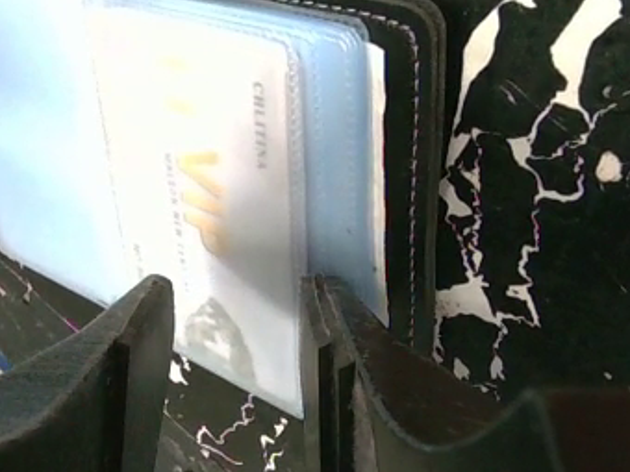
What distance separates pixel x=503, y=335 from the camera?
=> 137 millimetres
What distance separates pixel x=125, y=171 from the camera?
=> 171 millimetres
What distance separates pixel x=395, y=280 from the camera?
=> 137 millimetres
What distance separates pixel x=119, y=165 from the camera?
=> 171 millimetres
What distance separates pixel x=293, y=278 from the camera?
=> 151 millimetres
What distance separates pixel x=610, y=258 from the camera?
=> 117 millimetres
